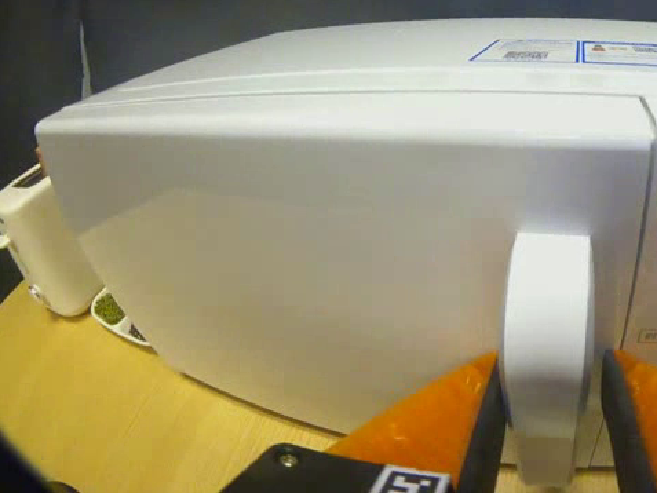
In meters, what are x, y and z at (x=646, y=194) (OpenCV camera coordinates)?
(0.069, -0.012, 0.081)

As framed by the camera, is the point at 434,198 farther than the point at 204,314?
No

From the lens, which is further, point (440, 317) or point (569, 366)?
point (440, 317)

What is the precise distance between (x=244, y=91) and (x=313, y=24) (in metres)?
0.513

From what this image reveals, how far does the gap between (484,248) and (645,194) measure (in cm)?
4.4

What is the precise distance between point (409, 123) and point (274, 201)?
5.3 centimetres

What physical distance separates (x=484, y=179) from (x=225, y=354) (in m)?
0.193

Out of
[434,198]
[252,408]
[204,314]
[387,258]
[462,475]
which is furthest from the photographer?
[252,408]

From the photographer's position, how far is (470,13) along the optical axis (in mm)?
468

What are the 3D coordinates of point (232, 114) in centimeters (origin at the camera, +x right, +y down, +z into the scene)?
(-3.3, -4.2, 13.3)

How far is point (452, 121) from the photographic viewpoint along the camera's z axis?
96mm

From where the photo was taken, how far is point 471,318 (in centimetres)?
13.0

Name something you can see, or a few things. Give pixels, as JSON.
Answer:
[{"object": "small white appliance", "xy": [36, 238]}, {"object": "round wooden table", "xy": [121, 438]}]

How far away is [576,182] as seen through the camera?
8.8 centimetres

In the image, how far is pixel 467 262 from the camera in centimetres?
11.7

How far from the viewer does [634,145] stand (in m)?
0.075

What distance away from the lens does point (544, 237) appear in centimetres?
9.9

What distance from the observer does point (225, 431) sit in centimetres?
30.8
